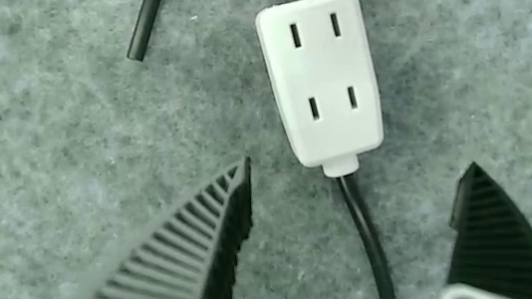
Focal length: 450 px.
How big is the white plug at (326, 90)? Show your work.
Real span ~ 5.6 cm
Edges: (304, 0), (347, 174)
Span in pixels = sqrt((347 - 304)**2 + (174 - 0)**2) = 179 px
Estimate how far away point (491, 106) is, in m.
0.16
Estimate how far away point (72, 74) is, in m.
0.14
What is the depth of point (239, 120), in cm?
14.8
